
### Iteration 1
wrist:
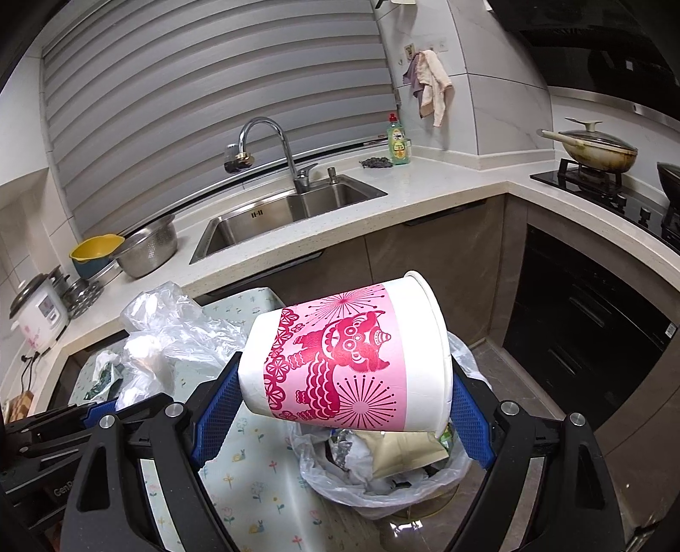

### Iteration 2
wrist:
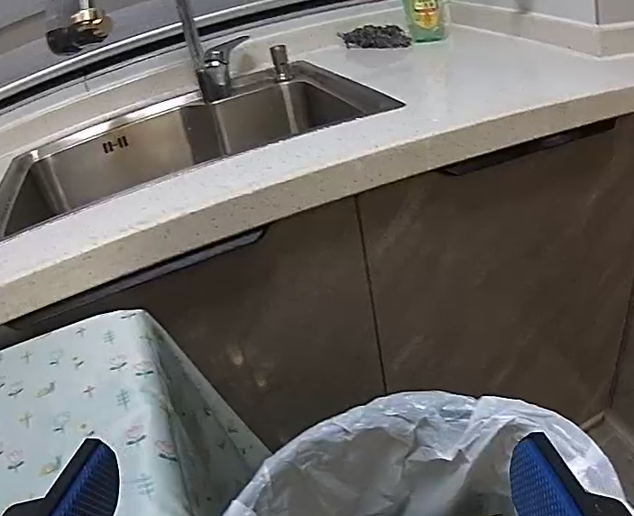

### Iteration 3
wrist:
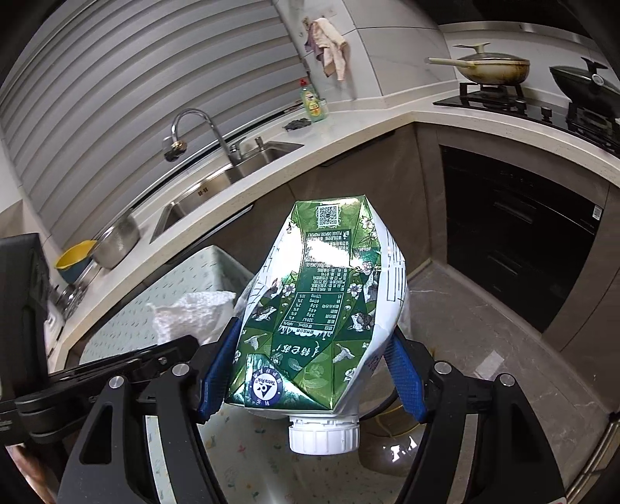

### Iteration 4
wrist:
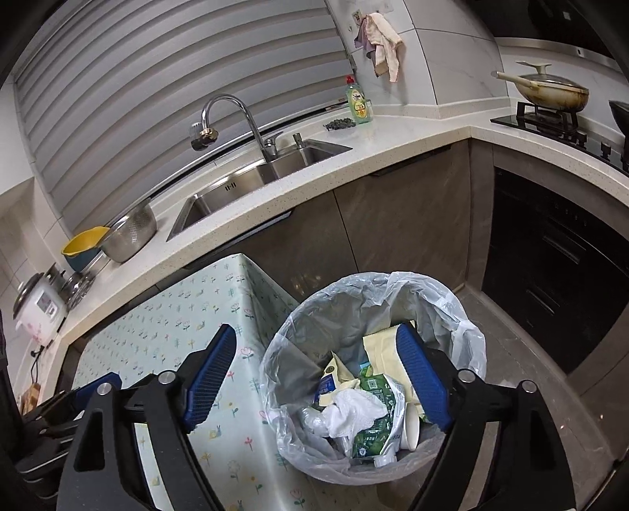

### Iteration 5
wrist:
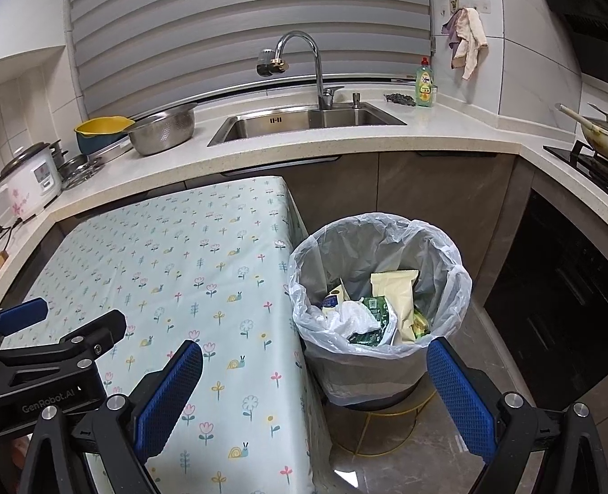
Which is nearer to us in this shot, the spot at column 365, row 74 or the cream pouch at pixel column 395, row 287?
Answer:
The cream pouch at pixel column 395, row 287.
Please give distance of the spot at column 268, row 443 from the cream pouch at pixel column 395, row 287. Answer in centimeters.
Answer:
31.9 cm.
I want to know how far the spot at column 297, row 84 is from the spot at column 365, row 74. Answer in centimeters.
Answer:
30.8 cm.
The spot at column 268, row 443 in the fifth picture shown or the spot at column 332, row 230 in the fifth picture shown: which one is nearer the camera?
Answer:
The spot at column 268, row 443 in the fifth picture shown.
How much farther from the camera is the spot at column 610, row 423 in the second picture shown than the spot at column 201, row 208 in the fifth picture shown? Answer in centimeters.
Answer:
50.0 cm.
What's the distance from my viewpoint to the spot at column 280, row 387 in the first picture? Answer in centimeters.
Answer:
9.5 cm.
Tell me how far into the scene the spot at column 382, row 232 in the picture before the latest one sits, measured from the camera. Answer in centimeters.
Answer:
67.3 cm.
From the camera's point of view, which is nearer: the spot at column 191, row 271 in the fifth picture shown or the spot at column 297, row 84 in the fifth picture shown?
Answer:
The spot at column 191, row 271 in the fifth picture shown.
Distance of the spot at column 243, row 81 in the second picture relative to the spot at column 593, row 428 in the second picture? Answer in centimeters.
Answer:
101.7 cm.
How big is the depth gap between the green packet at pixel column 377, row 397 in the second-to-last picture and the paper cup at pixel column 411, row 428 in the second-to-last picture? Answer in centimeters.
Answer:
4.5 cm.
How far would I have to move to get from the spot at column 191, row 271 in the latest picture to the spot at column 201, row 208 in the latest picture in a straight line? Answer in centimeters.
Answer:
20.7 cm.
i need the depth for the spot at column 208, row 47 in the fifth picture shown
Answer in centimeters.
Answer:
90.3 cm.
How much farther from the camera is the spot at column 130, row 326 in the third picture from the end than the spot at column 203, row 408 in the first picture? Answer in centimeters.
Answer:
38.9 cm.
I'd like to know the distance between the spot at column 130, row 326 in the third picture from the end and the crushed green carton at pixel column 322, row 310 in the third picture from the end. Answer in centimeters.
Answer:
60.3 cm.
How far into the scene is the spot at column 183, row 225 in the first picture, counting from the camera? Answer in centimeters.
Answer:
97.8 cm.
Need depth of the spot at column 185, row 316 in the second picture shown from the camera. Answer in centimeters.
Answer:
60.1 cm.
